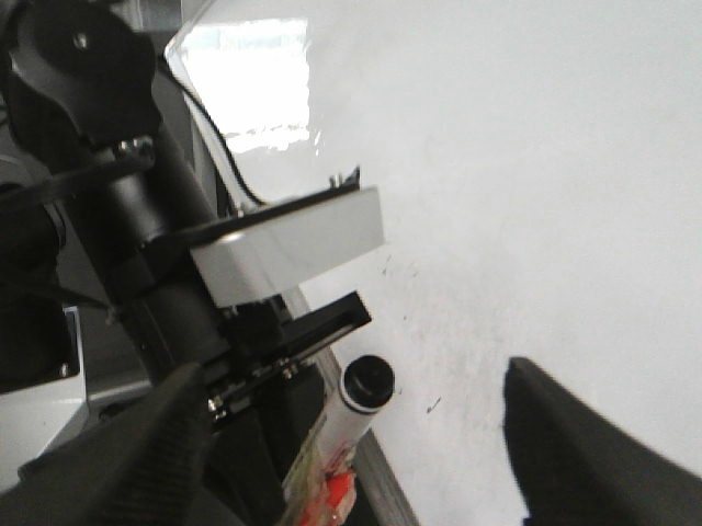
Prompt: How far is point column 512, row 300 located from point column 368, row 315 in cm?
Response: 11.1 centimetres

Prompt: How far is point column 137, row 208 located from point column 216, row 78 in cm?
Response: 51.9 centimetres

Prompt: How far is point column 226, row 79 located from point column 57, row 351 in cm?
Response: 38.0 centimetres

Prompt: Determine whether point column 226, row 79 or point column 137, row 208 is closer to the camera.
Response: point column 137, row 208

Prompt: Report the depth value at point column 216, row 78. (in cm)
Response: 68.3 centimetres

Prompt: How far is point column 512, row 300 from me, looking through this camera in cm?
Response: 31.5 centimetres

